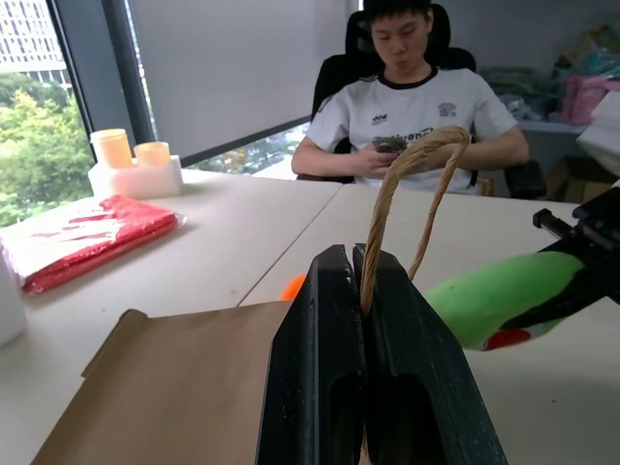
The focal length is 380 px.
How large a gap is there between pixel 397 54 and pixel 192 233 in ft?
2.432

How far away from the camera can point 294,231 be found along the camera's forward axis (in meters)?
0.550

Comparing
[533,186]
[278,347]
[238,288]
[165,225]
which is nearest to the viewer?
[278,347]

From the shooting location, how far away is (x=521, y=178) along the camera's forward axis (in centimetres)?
95.1

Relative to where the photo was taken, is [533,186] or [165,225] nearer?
[165,225]

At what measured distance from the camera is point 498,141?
1.008 m

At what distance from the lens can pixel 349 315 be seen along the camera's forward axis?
0.215 feet

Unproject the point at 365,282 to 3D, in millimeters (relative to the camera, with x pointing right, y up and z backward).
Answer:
(10, -9, -71)

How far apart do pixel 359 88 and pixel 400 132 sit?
0.589 feet

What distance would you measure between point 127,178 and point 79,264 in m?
0.246

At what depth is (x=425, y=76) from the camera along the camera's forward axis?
104.6 cm

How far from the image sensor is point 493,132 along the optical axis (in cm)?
103.5

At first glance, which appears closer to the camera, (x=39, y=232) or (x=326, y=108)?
(x=39, y=232)

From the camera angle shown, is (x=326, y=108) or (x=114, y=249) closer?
(x=114, y=249)

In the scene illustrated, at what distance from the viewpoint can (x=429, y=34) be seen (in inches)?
39.98

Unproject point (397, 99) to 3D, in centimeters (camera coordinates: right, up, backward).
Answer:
(24.2, 37.7, -106.0)

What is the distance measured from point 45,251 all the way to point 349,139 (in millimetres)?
888

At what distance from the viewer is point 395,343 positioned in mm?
60

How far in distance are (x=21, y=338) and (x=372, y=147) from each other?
31.79 inches

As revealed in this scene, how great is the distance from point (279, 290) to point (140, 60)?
2.709 ft

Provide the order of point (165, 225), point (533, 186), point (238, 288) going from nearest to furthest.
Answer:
point (238, 288), point (165, 225), point (533, 186)

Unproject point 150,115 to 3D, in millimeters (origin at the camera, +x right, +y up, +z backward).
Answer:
(-412, 310, -990)

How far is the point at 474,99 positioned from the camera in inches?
40.49
